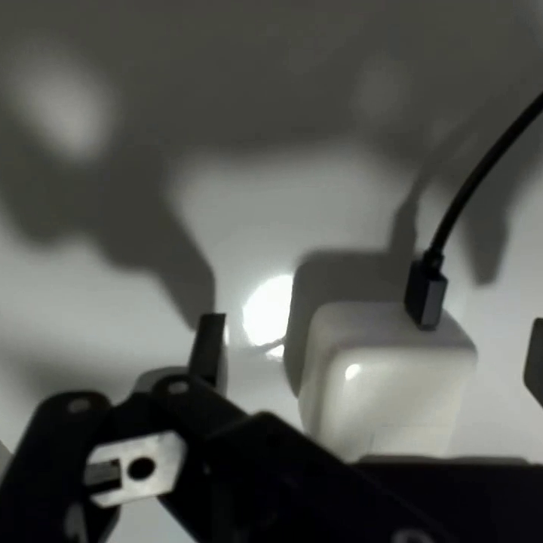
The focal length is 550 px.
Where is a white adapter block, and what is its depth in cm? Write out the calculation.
Location: (388, 372)
Opposite edges: (303, 371), (462, 395)
Span in the image = √((462 - 303)² + (395 - 371)²) = 161 px
Actual span ≈ 4.4 cm
Depth = focal length × actual span / span in the image = 550 × 4.4 / 161 = 15.0 cm
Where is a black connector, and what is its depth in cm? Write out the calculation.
Location: (424, 295)
Opposite edges: (419, 328), (430, 258)
Span in the image = √((430 - 419)² + (328 - 258)²) = 71 px
Actual span ≈ 2.0 cm
Depth = focal length × actual span / span in the image = 550 × 2.0 / 71 = 15.5 cm
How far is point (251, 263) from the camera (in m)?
0.161
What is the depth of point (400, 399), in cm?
15.0
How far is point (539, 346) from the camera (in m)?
0.154
